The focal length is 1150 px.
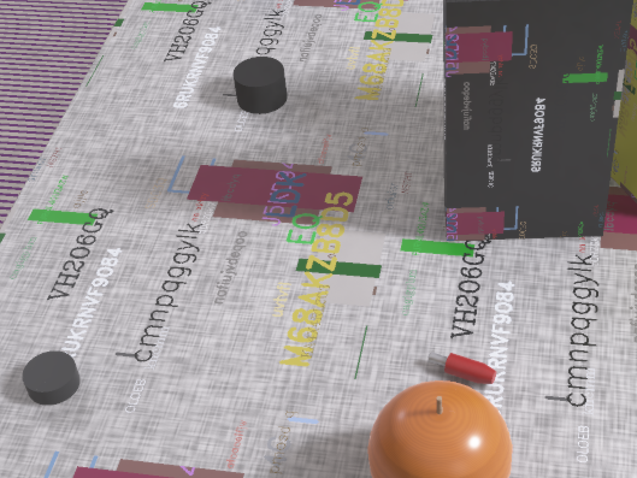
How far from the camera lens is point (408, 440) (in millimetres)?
511

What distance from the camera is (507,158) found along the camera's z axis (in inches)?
24.93

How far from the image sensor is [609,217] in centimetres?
68.4

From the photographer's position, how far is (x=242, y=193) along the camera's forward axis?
2.382 ft

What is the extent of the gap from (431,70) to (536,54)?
22.2 cm

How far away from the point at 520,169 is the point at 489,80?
0.065 m

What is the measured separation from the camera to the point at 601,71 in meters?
0.590

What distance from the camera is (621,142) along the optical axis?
68.2 centimetres

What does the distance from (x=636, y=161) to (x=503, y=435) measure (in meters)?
0.228

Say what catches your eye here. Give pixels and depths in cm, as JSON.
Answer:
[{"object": "cap", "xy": [51, 377], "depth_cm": 61.5}, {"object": "box", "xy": [532, 93], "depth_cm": 60.2}, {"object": "plug", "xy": [464, 367], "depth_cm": 59.9}]

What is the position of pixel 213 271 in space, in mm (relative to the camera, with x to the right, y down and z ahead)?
(-61, 19, 678)

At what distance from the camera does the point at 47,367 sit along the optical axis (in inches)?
24.42

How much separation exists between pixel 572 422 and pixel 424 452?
0.111 meters

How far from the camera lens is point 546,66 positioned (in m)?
0.590

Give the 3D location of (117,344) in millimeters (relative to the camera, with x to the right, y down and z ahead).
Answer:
(-112, 59, 643)
